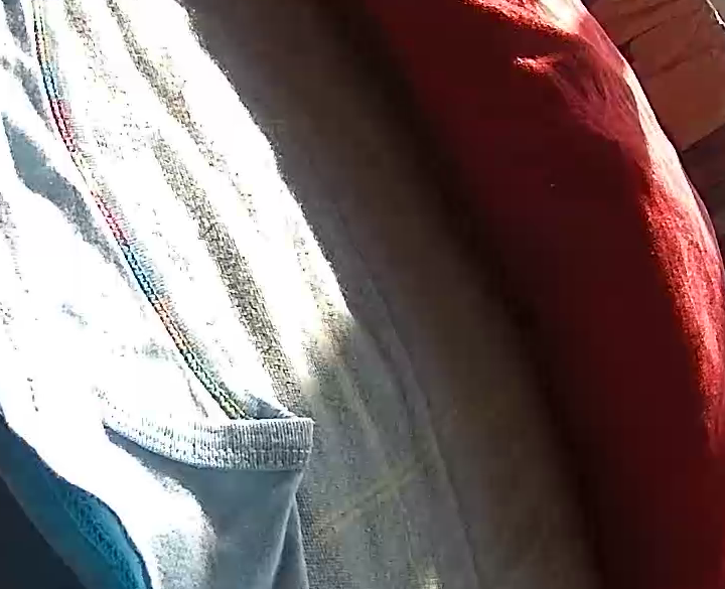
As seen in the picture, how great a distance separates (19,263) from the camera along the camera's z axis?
170mm

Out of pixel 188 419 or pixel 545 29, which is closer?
pixel 188 419

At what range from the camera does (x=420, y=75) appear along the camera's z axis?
1.471 feet

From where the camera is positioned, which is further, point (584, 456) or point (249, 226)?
point (584, 456)

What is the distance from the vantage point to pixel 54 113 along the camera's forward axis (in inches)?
8.31

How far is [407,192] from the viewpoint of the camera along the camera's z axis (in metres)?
0.420

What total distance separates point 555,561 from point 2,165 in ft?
1.133

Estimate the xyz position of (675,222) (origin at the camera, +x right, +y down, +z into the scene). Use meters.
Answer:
(0.208, -0.055, 0.469)

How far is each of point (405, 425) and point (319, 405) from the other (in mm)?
60

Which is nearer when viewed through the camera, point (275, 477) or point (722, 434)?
point (275, 477)

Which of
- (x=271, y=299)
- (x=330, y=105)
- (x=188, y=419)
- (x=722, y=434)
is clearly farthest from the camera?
(x=722, y=434)

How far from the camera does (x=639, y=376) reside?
1.401 feet

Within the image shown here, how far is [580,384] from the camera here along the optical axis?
1.449 feet

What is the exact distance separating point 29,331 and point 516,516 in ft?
0.916

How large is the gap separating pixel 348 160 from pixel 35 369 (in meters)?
0.246

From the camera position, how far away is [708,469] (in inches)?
16.62

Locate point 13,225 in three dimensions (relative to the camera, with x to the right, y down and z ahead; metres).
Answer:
(-0.086, -0.020, 0.175)

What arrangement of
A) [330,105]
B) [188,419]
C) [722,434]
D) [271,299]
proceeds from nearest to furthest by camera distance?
[188,419] < [271,299] < [330,105] < [722,434]

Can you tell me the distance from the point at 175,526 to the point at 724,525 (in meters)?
0.385

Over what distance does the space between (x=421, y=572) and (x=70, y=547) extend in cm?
18.4

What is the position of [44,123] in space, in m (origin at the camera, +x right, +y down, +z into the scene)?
(-0.091, -0.054, 0.206)

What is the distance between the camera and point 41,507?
117 millimetres

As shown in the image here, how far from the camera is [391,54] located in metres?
0.457
